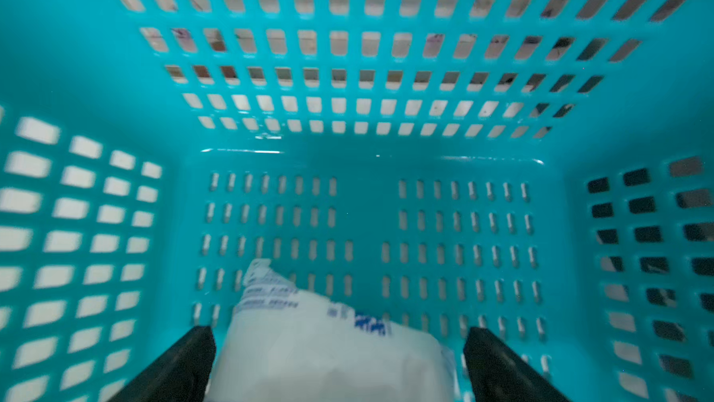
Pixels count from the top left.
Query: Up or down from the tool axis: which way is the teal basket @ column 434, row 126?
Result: Up.
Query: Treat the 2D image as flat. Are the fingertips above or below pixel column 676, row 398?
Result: Above.
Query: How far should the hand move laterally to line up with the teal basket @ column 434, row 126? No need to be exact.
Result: Right by 5 centimeters.
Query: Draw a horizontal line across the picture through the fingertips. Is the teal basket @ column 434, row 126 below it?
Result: No.
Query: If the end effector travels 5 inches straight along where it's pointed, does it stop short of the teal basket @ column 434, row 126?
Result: No.
